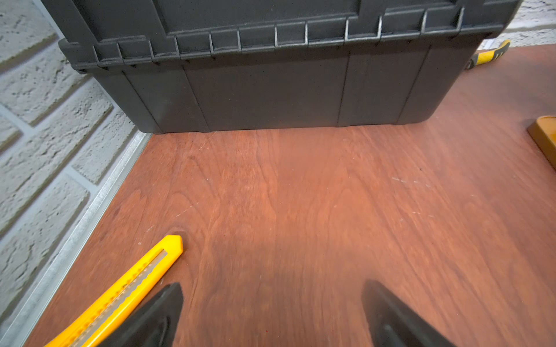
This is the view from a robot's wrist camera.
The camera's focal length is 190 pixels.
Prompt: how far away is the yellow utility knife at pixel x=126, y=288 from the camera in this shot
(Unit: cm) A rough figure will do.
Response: 17 cm from the camera.

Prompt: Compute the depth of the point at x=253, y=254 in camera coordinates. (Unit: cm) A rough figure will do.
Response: About 18 cm.

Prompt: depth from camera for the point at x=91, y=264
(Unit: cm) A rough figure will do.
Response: It's 20 cm away.

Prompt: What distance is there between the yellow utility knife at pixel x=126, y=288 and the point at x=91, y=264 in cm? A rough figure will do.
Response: It comes to 7 cm.

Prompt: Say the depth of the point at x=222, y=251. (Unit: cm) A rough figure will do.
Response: Depth: 19 cm.

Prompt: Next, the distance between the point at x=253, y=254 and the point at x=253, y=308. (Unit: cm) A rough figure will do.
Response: They're about 4 cm apart.

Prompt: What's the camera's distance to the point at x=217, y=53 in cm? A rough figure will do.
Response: Roughly 18 cm.

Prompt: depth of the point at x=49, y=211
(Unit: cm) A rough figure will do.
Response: Around 20 cm.

